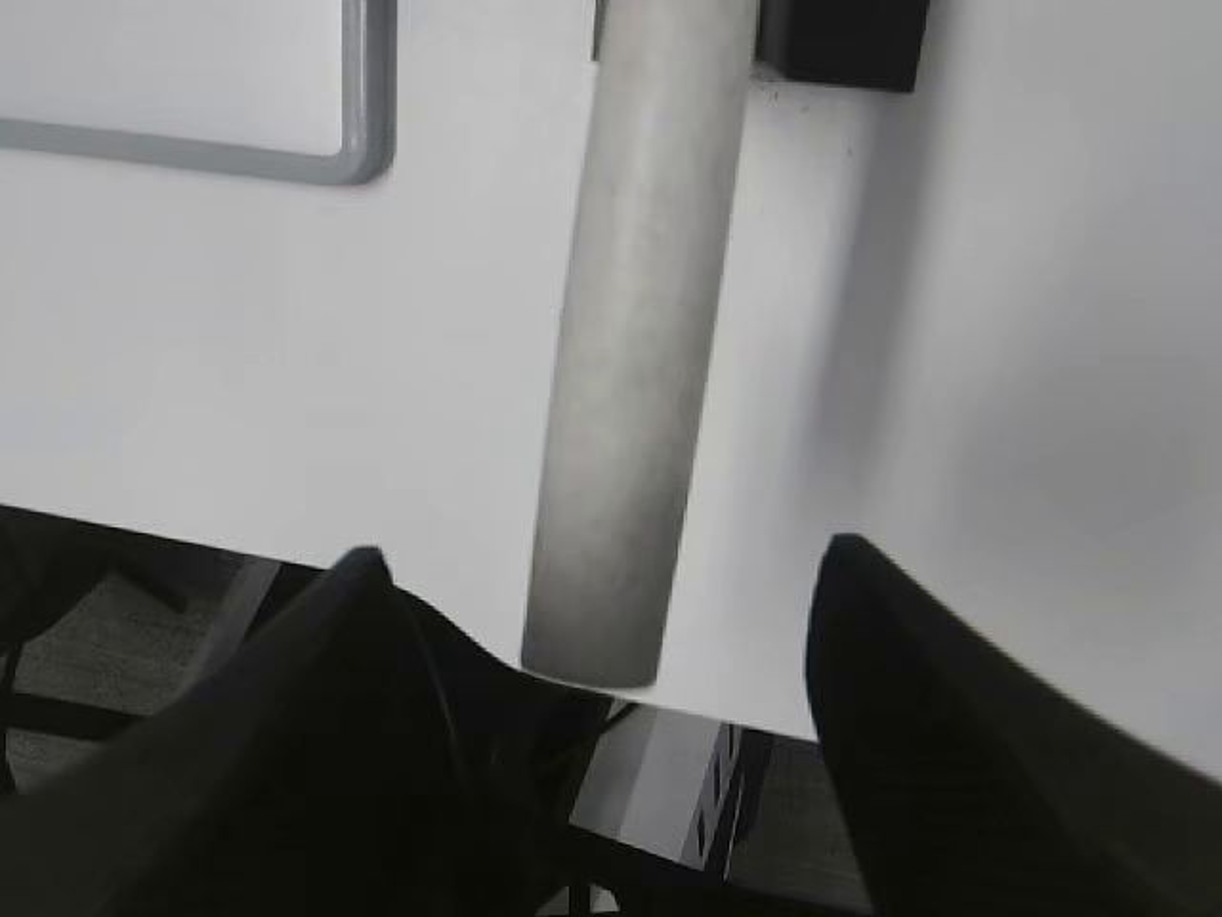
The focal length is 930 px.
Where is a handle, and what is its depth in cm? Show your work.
Position in the image: (642, 363)
Endpoints: (560, 328), (712, 349)
Apparent span = sqrt((712 - 560)^2 + (349 - 328)^2) = 153 px
Physical span: about 1.9 cm
Distance from the camera = focal length * physical span / apparent span = 930 * 1.9 / 153 = 11.5 cm
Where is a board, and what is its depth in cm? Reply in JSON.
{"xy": [365, 142], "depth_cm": 25.4}
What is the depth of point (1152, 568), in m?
0.25
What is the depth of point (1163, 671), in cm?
26.0
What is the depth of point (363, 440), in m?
0.29
